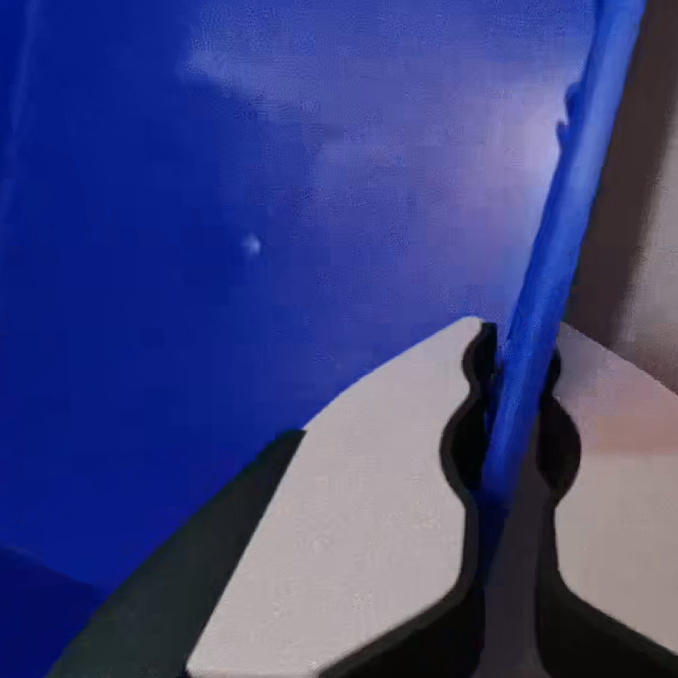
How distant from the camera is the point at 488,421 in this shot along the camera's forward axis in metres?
0.11

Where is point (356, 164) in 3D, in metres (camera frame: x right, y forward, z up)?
(0.008, 0.200, 0.051)

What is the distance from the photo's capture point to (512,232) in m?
0.18

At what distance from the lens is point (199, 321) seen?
0.23 m

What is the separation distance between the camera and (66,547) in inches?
10.06

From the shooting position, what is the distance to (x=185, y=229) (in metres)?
0.23

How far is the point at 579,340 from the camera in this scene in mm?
110

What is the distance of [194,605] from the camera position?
0.08 metres

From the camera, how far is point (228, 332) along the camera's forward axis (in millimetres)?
222

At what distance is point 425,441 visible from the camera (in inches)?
3.64
